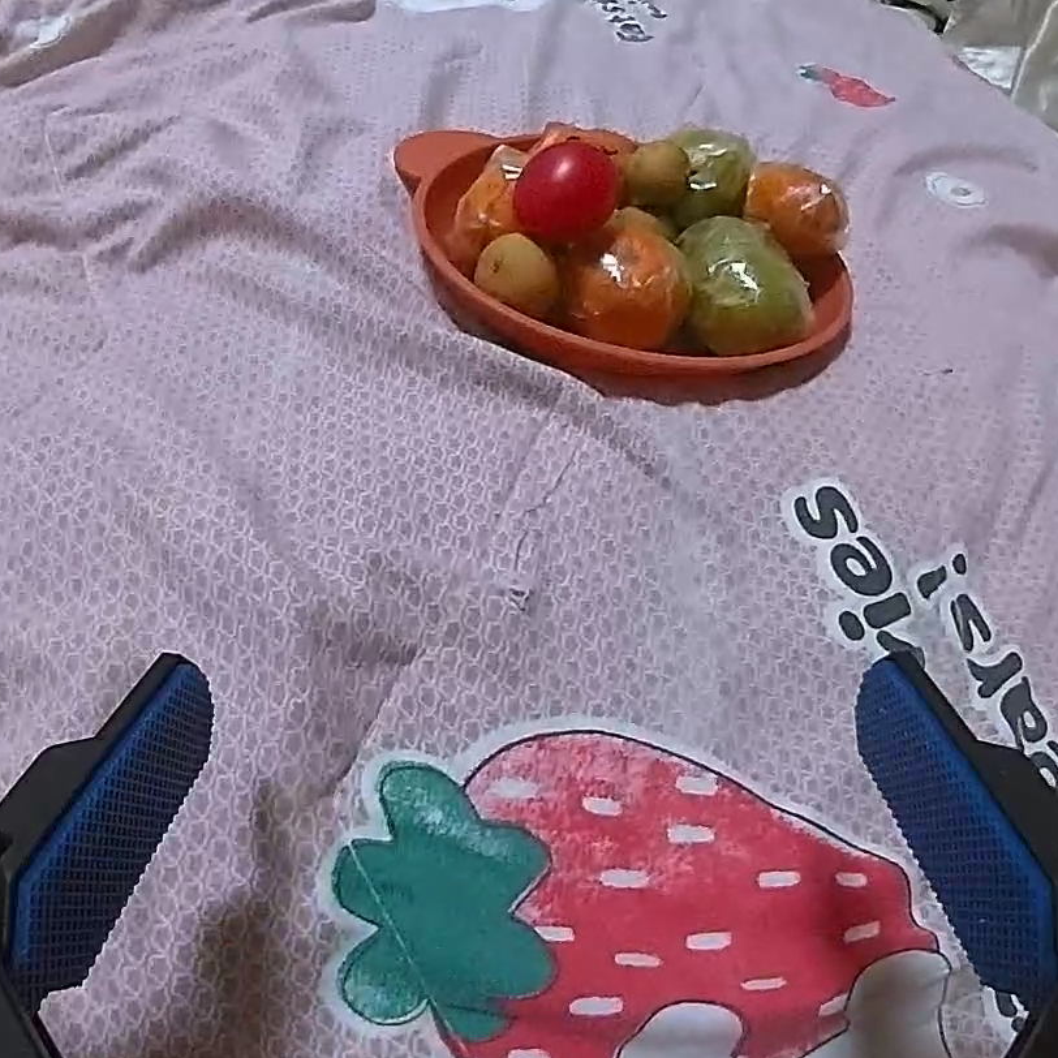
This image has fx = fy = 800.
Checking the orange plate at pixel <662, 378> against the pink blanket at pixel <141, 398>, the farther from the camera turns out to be the orange plate.
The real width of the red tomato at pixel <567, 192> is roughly 2.9 cm.
